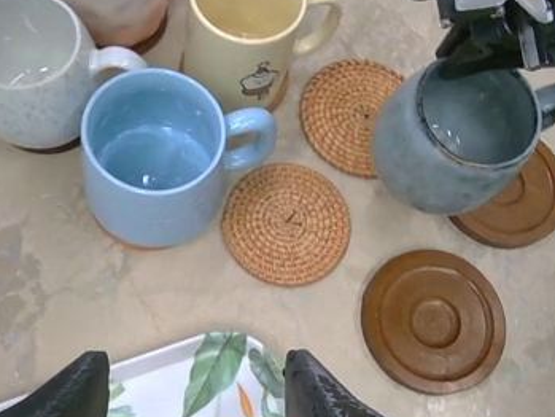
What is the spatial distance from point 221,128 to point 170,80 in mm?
50

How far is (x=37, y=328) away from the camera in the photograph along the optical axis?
42.0 cm

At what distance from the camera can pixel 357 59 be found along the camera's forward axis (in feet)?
1.795

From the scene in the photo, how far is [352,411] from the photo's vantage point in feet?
0.334

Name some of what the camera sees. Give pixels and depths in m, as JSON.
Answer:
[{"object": "leaf-patterned tray", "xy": [191, 408], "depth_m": 0.414}]

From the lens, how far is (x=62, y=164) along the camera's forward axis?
1.539 ft

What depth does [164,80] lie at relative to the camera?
0.413 m

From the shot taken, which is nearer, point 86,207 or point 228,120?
point 228,120

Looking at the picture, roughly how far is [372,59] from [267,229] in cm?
18.9

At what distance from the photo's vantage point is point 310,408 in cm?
10.6

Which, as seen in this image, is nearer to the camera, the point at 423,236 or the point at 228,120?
the point at 228,120

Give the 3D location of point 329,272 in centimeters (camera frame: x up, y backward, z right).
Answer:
(-5.0, -47.5, 3.9)

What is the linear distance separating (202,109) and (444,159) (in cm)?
16.0

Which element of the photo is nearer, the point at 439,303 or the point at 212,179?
the point at 212,179

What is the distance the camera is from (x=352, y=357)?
1.488ft

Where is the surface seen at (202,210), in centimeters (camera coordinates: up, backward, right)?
(-0.2, -42.8, -5.2)

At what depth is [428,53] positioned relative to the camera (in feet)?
1.868

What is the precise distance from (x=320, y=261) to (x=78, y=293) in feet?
0.593
